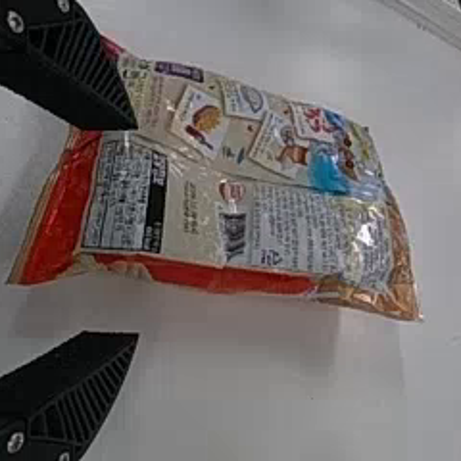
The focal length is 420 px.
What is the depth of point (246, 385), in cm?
22.4
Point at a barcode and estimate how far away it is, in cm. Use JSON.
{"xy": [233, 219], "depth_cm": 21.7}
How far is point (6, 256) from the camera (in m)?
0.198
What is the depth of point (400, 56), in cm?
54.1
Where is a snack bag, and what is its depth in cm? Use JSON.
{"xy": [164, 212], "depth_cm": 20.1}
